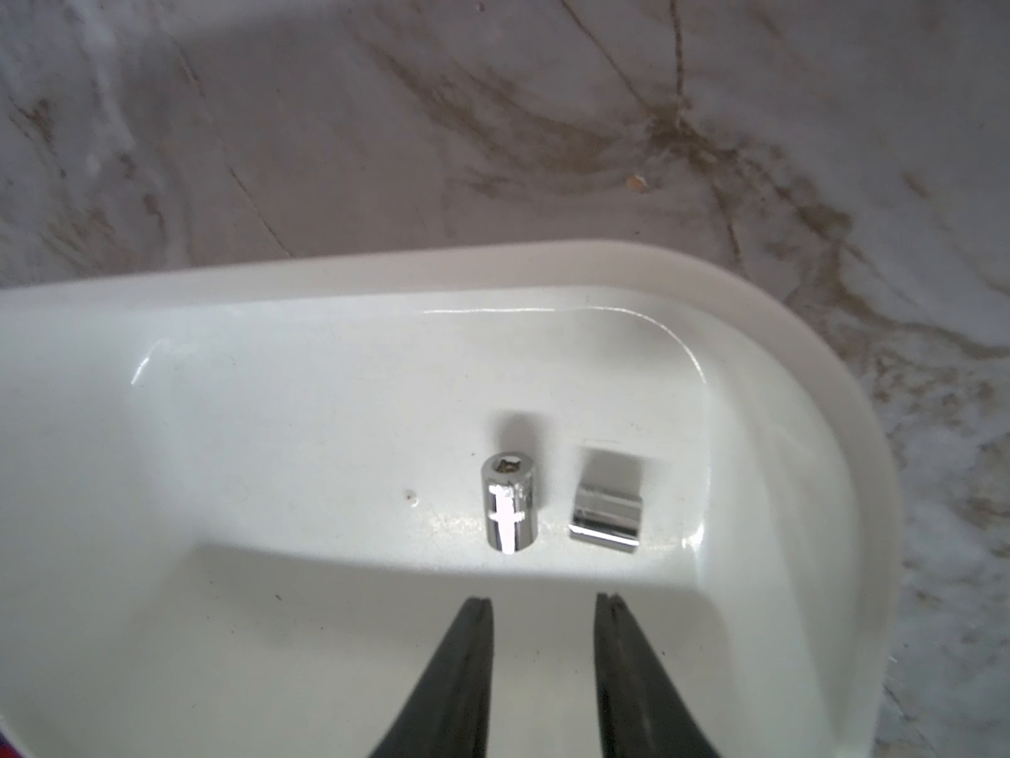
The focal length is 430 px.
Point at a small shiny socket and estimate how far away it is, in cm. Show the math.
Position in the image: (510, 511)
Endpoints: (506, 452), (512, 552)
Span in the image = √((512 - 506)² + (552 - 452)²) = 100 px
True span ≈ 3.7 cm
Depth = focal length × true span / span in the image = 430 × 3.7 / 100 = 15.9 cm
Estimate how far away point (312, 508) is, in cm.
17.0
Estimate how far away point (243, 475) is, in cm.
17.2
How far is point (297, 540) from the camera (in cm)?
17.7
